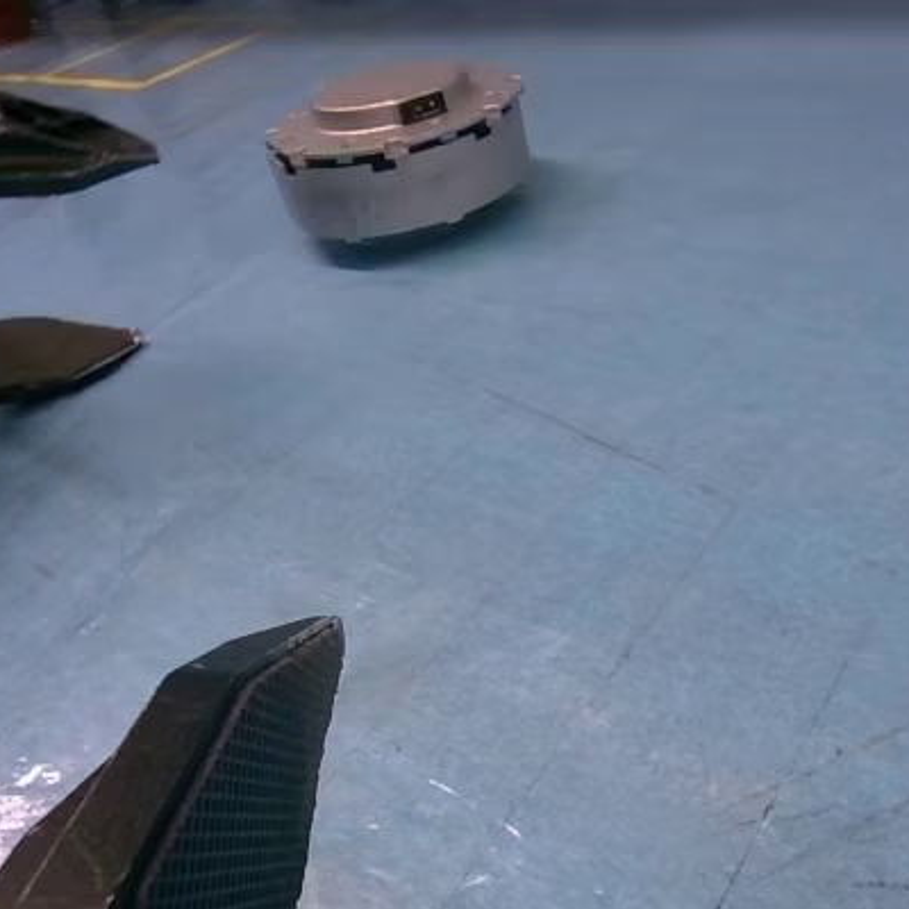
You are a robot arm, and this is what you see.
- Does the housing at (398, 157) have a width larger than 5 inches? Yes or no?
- No.
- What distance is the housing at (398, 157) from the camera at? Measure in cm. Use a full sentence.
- From where the picture was taken, the housing at (398, 157) is about 30 centimeters away.
